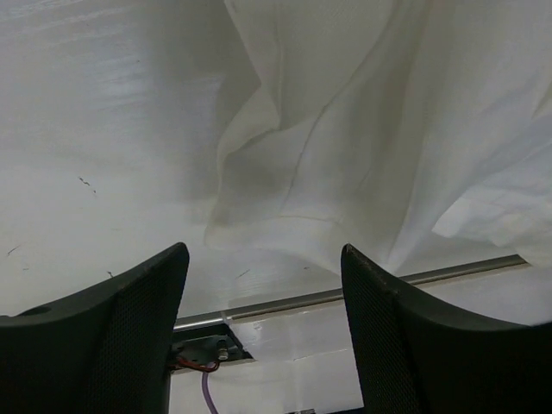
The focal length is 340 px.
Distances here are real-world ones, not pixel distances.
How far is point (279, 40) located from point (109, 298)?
4.19 inches

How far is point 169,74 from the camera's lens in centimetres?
13.3

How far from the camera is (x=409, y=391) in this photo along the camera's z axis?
0.070 m

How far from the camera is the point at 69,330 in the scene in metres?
0.063

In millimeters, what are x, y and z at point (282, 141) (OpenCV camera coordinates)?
(3, -33, 165)

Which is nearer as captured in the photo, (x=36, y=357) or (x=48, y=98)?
(x=36, y=357)

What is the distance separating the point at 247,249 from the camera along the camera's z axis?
0.230 meters

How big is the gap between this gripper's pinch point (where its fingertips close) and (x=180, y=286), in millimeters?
38

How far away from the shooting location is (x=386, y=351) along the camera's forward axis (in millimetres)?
83

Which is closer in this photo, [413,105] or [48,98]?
[48,98]

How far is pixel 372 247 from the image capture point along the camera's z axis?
0.782ft

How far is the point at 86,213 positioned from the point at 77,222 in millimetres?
10

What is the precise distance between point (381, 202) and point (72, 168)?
0.168 meters

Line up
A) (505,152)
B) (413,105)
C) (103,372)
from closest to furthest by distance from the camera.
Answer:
(103,372)
(413,105)
(505,152)

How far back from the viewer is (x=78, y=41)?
0.119m

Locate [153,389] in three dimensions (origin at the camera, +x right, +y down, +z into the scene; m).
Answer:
(-0.039, 0.056, 0.106)

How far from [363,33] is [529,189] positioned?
0.168 meters

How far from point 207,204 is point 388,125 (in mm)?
105

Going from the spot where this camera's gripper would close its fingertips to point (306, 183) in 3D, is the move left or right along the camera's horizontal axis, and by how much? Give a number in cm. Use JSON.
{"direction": "right", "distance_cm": 2.3}

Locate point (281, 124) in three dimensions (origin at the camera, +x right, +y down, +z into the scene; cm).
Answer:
(0.3, -4.0, 15.7)

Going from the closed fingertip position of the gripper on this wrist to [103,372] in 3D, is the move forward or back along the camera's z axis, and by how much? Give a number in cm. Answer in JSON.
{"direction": "back", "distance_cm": 7.4}

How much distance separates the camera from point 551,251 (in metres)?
0.288

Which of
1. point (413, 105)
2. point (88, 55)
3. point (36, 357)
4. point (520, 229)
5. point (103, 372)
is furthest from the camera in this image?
point (520, 229)

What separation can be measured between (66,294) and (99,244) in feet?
0.235

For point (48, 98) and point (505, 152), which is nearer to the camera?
point (48, 98)

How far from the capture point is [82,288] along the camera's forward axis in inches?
9.50

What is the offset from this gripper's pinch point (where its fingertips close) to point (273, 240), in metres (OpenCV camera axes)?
(0.005, 0.003, 0.076)
